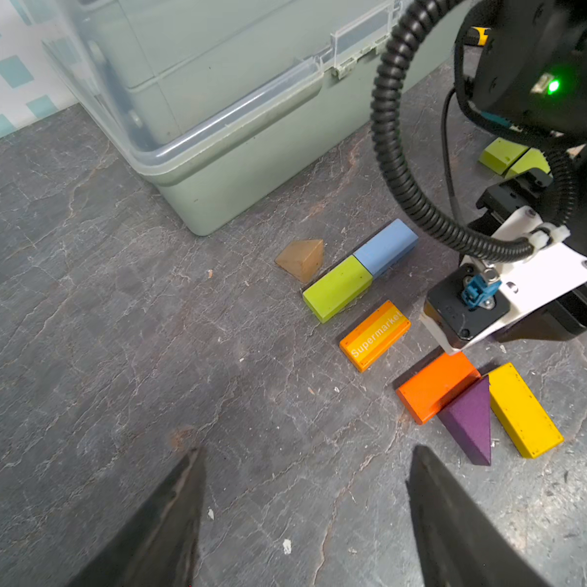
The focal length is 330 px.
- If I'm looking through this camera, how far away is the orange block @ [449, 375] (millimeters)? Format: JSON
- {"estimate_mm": 259}
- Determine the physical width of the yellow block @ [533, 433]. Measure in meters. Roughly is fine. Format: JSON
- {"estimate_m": 0.03}
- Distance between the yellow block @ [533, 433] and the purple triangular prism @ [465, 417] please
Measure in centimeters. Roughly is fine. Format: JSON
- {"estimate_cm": 5}
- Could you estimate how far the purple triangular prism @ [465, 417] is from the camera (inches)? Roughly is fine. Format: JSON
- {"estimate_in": 9}
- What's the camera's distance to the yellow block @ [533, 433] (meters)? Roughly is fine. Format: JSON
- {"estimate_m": 0.24}
